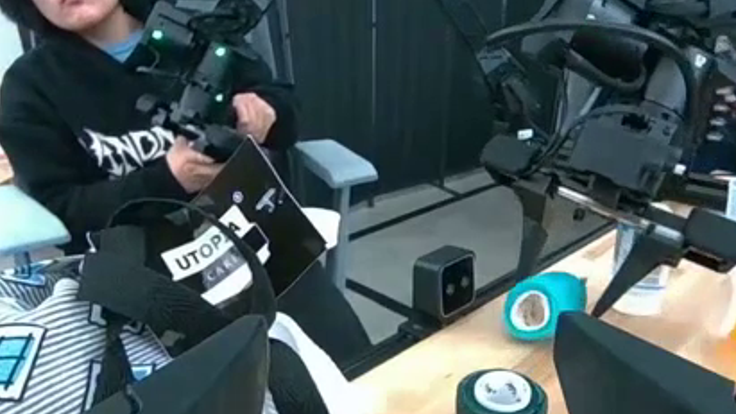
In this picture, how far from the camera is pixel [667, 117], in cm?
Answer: 38.3 cm
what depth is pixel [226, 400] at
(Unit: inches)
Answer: 3.2 in
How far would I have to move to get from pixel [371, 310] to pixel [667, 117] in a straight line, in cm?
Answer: 177.9 cm
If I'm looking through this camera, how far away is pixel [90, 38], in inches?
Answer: 33.1 in
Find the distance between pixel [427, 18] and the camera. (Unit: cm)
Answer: 313.9 cm
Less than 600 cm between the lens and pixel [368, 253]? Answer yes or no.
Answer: yes
